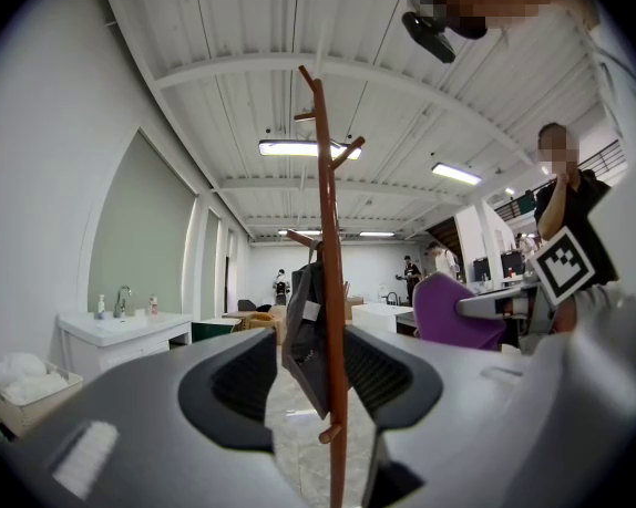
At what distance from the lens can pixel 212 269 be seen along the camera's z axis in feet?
9.729

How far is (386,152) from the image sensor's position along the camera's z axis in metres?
2.150

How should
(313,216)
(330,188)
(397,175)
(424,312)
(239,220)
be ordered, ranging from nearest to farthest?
(424,312)
(330,188)
(397,175)
(239,220)
(313,216)

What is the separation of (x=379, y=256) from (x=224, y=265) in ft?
13.562

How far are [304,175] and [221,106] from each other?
142.3 centimetres

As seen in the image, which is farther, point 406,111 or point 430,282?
point 406,111

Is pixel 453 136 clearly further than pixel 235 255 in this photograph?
No

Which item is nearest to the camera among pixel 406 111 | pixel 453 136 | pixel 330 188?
pixel 330 188

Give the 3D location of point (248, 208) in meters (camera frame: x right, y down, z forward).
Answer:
(-1.635, -1.072, 3.680)

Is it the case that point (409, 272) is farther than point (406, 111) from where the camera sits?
Yes

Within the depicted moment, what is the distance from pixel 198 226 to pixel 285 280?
8.998 ft

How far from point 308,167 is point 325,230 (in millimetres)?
2576

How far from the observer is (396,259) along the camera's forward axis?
4851mm

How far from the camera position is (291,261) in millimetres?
4697

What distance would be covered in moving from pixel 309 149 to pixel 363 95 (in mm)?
844

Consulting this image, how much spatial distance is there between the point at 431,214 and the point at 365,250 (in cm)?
222.2

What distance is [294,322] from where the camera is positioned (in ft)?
0.830

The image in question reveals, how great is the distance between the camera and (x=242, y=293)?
405.8cm

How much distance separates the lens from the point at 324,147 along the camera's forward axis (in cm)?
32.9

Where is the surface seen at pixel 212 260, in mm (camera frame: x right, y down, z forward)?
(-2087, 144, 2963)

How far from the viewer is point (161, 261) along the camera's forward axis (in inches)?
62.54

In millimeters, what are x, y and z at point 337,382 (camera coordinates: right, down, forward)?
(32, 207, 232)

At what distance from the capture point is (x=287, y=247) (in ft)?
15.600
